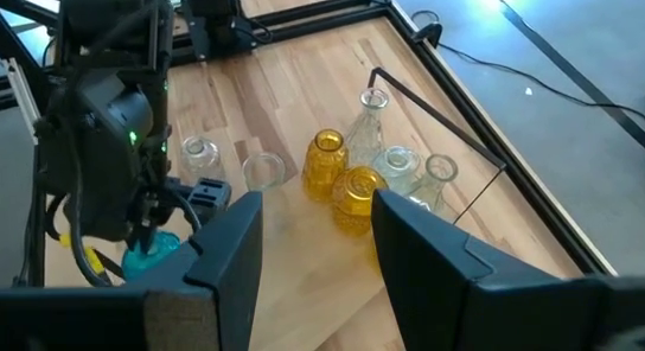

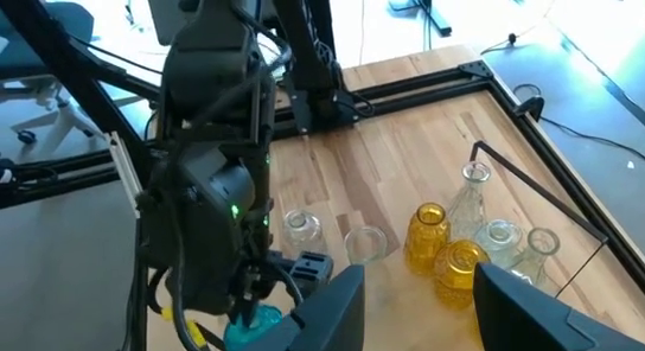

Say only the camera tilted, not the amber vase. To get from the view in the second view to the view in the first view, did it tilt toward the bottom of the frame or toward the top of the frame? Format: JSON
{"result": "toward the bottom of the frame"}
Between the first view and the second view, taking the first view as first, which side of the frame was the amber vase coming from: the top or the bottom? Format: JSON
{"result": "the top"}
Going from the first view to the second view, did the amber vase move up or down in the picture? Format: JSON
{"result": "down"}
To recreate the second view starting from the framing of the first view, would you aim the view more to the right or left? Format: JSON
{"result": "left"}
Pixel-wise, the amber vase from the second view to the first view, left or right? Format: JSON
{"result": "left"}
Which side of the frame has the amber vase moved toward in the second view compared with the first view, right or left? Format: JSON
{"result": "right"}
